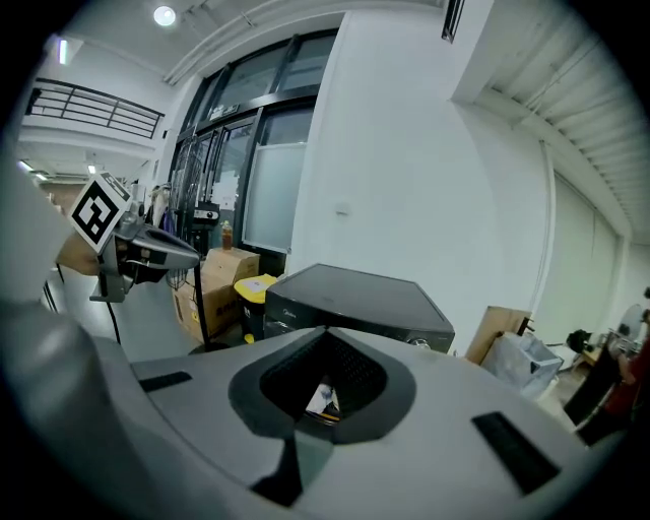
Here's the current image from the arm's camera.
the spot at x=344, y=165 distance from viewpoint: 105 centimeters
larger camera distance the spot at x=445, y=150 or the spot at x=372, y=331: the spot at x=445, y=150
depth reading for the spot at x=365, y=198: 105 centimeters
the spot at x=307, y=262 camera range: 121 centimeters
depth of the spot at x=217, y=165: 181 centimeters
